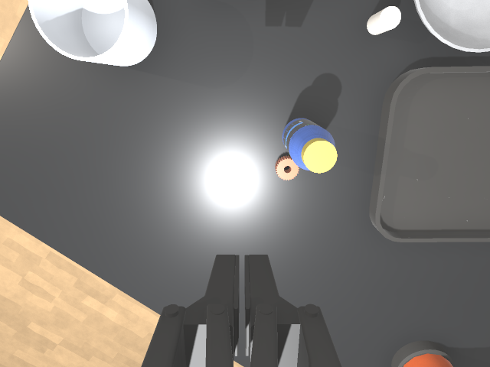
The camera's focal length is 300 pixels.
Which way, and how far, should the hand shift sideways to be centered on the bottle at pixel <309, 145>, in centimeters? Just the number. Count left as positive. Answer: -6.0
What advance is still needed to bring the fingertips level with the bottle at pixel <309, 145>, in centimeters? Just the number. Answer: 14.2
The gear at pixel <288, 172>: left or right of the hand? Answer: right
